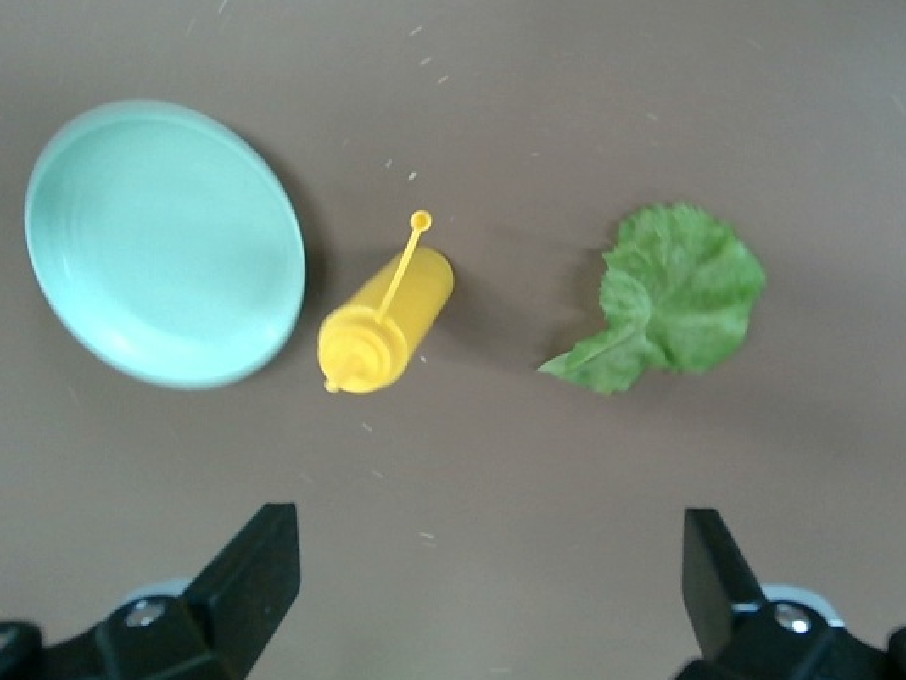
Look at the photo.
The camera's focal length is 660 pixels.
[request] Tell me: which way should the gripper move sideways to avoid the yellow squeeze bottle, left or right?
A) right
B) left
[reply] A) right
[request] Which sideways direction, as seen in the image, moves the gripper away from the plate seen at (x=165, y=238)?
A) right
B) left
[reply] A) right
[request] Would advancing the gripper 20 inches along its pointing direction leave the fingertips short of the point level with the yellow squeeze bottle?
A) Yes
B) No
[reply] B) No
